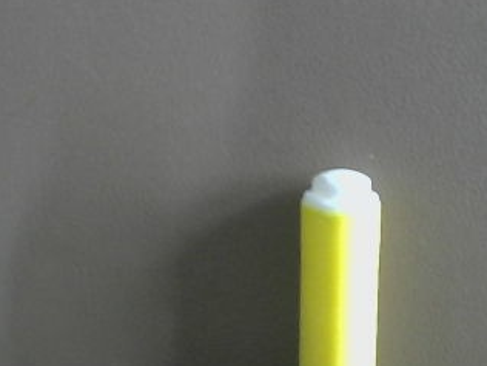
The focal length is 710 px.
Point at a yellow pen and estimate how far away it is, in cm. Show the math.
Position in the image: (338, 325)
Edge pixels: (299, 315), (376, 316)
Span in pixels = √((376 − 299)² + (316 − 315)²) = 77 px
Actual span ≈ 1.6 cm
Distance = focal length × actual span / span in pixels = 710 × 1.6 / 77 = 14.8 cm
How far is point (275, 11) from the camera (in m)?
0.15
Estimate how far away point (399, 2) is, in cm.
15.1
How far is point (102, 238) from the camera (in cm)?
15.7
